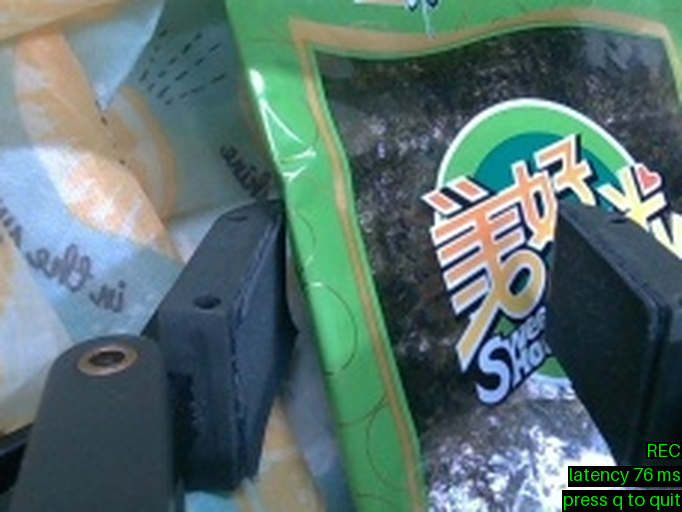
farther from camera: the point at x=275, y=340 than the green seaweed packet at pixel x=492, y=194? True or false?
false

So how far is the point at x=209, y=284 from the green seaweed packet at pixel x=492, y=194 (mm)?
55 millimeters or so.

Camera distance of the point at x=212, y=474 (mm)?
Roughly 74 millimeters from the viewpoint.

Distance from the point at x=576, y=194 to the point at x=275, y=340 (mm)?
Estimated: 63 millimeters.

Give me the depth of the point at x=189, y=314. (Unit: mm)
That's 69 millimeters.

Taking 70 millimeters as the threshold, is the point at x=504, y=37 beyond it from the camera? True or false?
true

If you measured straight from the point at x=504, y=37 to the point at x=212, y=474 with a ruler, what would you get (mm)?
I'd say 90 millimeters.

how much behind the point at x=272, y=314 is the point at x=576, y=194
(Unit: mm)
The point at x=576, y=194 sits 31 millimeters further back.

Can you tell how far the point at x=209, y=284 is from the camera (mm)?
74 millimeters from the camera.

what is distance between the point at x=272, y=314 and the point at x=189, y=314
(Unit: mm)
Close to 16 millimeters.

